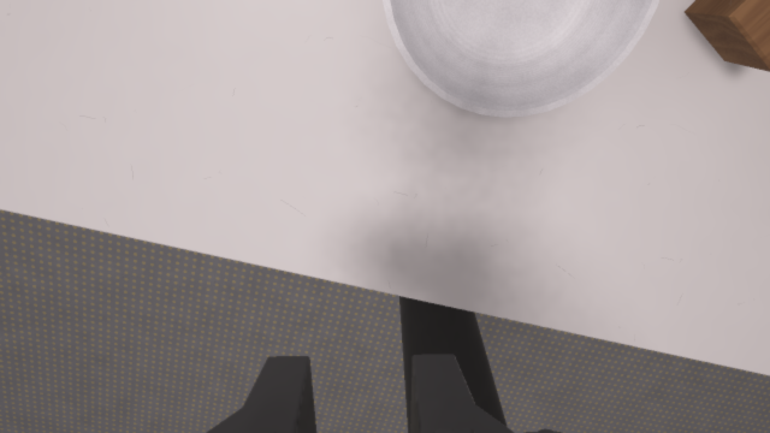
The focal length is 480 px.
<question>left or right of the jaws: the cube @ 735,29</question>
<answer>right</answer>
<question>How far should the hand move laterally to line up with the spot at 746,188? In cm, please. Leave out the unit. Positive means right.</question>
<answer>20.2</answer>
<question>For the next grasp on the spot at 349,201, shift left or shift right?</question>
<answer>left</answer>
